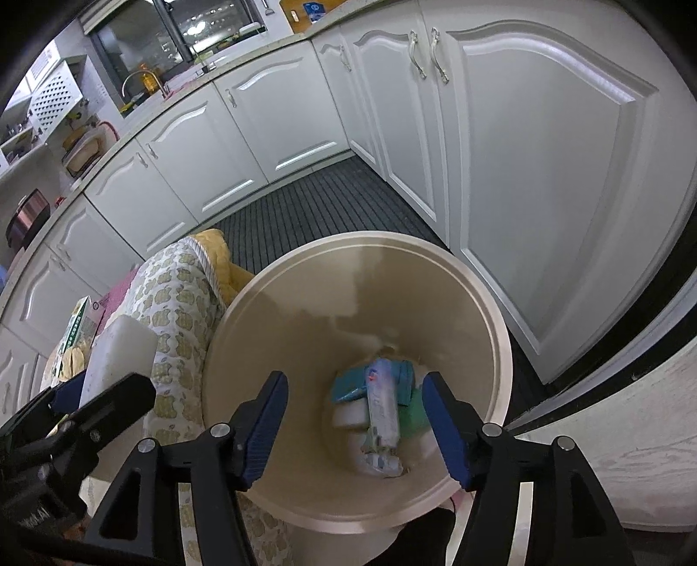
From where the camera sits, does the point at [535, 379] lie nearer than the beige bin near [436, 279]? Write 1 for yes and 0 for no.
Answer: 0
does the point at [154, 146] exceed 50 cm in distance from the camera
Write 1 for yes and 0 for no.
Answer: 1
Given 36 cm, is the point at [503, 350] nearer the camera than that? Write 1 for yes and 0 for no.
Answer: 1
